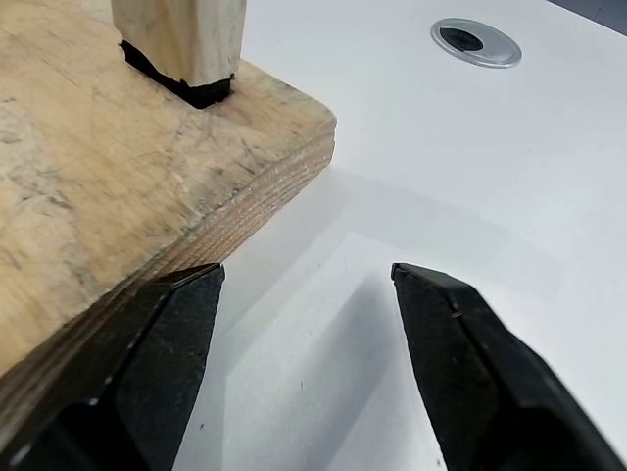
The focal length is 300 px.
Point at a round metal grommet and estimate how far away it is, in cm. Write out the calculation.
Position in the image: (473, 41)
Edges: (432, 28), (521, 57)
Apparent span = √((521 − 432)² + (57 − 28)²) = 94 px
Real span ≈ 6.2 cm
Distance from the camera = focal length × real span / apparent span = 300 × 6.2 / 94 = 19.8 cm
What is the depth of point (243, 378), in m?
0.092
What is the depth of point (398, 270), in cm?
9.8
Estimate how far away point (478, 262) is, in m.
0.123
